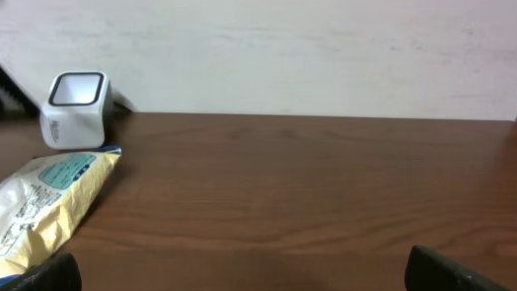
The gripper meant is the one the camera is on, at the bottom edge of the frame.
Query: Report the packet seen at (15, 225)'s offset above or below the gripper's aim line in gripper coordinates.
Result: Down by 10.1 cm.
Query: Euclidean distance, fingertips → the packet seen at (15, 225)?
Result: 28.4 cm.
